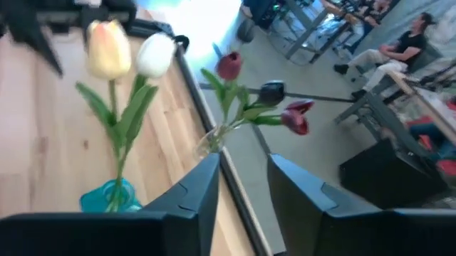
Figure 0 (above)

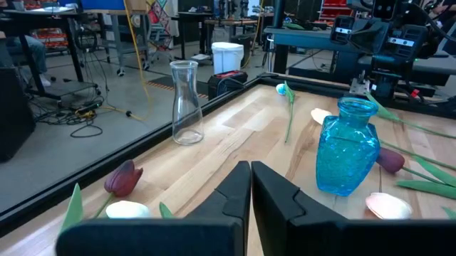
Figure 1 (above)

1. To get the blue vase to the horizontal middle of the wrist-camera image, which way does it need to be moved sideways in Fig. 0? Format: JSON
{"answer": "right"}
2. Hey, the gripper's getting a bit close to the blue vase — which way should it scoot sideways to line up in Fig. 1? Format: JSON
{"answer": "right"}
